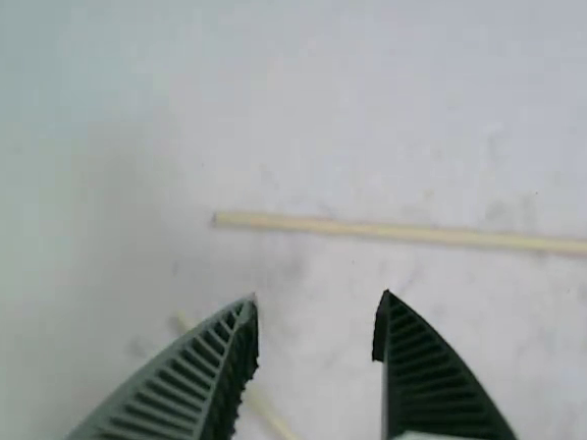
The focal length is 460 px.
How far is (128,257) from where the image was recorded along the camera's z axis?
0.200 meters

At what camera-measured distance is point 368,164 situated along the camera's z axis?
20.5cm

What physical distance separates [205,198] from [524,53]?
16.3 cm

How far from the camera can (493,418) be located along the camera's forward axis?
0.280 feet

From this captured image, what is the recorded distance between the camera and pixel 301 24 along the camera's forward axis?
23.6 centimetres

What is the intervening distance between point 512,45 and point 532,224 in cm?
9.0

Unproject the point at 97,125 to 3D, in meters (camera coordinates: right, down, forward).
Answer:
(-0.097, -0.047, 0.226)

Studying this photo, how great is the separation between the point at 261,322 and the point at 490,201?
10.7 centimetres

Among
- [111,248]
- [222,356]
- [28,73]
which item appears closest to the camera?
[222,356]

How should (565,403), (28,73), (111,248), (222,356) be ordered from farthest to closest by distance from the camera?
(28,73) → (111,248) → (565,403) → (222,356)

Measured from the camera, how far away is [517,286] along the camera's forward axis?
18.1 cm

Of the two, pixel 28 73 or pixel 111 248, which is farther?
pixel 28 73

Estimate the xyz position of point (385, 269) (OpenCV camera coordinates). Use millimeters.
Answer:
(38, 20, 188)

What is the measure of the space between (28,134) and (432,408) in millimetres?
227

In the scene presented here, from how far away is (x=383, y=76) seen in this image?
220 mm

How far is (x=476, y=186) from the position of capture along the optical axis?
197mm

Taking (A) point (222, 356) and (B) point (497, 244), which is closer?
(A) point (222, 356)

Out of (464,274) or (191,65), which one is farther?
(191,65)

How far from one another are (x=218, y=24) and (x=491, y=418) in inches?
8.76

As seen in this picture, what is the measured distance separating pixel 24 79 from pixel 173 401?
22.4cm

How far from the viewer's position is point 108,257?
0.660 feet

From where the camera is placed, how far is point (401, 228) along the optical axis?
0.193 meters

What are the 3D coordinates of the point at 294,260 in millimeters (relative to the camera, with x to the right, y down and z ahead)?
(0, 17, 193)
